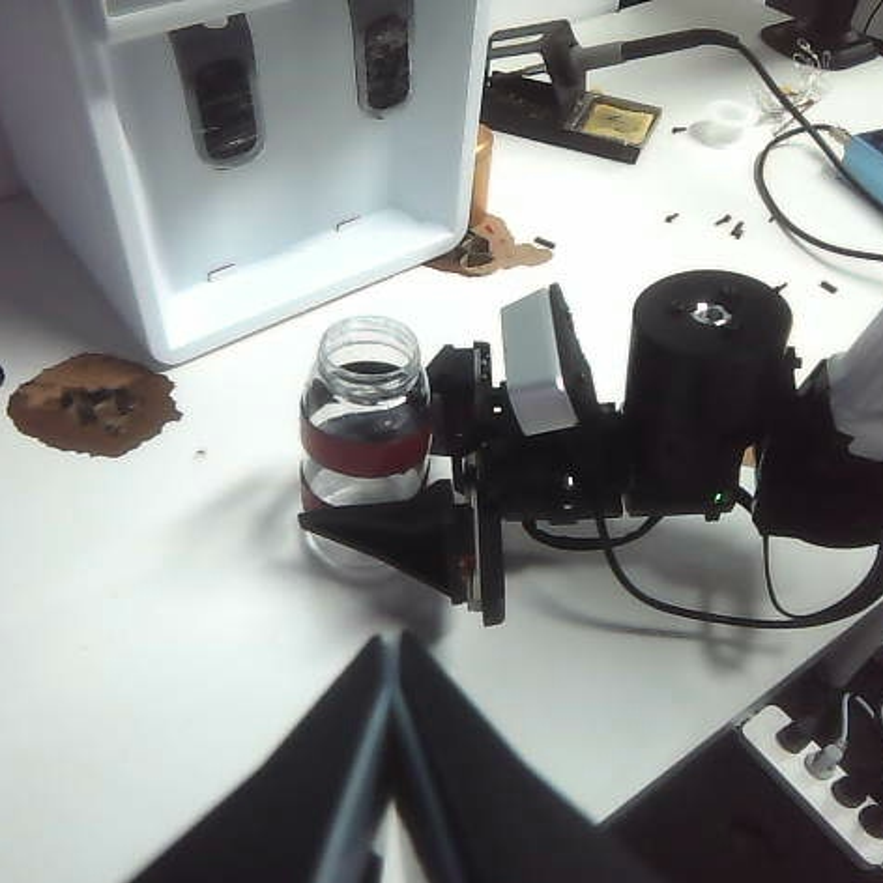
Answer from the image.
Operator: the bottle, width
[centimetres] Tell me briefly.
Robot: Somewhere near 5.5 centimetres.
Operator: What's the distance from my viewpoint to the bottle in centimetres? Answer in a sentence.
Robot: It's 36.6 centimetres away.
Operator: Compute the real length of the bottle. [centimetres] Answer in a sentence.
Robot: That's around 8.5 centimetres.
